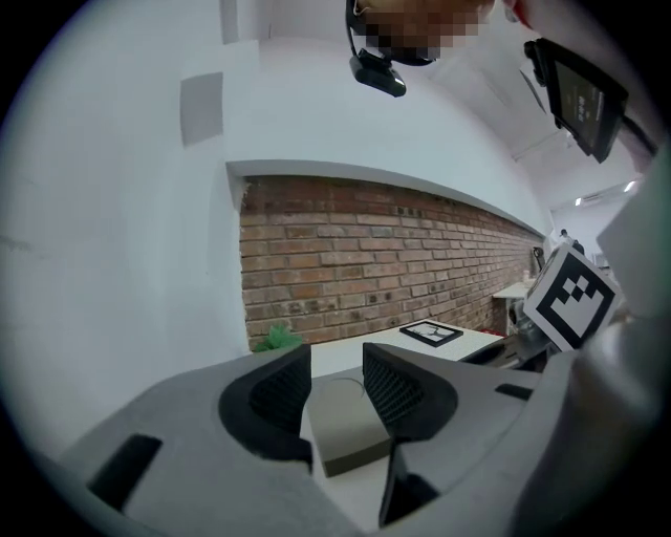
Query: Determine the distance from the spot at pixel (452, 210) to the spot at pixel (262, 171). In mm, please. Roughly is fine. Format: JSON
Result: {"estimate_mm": 1100}
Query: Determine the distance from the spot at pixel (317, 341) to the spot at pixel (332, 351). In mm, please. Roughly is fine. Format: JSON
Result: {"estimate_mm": 99}
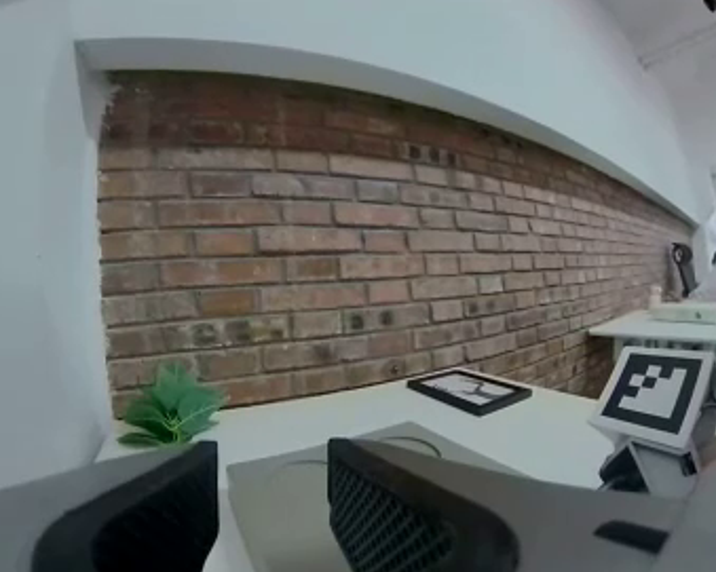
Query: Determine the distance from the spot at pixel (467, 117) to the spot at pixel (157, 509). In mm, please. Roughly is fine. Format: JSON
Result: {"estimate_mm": 1014}
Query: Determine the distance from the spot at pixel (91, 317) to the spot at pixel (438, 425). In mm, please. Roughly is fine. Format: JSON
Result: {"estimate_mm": 600}
